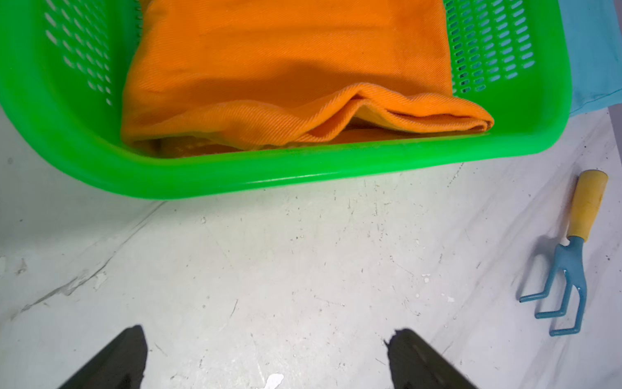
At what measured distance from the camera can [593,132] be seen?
1.499 ft

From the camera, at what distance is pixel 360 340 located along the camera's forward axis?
25.3 cm

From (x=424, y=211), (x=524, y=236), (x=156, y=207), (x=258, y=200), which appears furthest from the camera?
(x=524, y=236)

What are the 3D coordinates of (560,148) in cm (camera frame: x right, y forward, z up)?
(32.9, 41.7, 5.8)

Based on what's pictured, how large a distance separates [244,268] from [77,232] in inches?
4.61

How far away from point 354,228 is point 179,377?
17.7cm

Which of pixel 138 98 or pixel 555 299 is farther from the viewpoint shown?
pixel 555 299

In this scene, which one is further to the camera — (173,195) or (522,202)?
(522,202)

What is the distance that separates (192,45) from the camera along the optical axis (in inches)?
6.73

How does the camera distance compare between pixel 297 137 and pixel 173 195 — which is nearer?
pixel 173 195

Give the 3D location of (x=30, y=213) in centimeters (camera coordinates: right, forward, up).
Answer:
(-17.9, 15.3, -1.1)

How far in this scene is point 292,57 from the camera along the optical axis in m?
0.20

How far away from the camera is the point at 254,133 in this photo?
138 millimetres

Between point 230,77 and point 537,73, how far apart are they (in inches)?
9.82

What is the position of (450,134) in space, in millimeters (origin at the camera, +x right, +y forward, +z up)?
(94, 205, 39)

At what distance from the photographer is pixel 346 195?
26.2 cm

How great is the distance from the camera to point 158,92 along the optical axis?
0.15 metres

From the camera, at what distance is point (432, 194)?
1.013ft

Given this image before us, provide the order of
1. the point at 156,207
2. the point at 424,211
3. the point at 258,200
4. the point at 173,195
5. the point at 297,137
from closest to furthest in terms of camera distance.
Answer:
the point at 173,195, the point at 297,137, the point at 156,207, the point at 258,200, the point at 424,211

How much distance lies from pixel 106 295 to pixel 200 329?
0.221 ft

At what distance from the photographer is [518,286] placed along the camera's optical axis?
0.35 metres

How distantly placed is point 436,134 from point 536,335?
11.58 inches

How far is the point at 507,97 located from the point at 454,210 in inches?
4.40
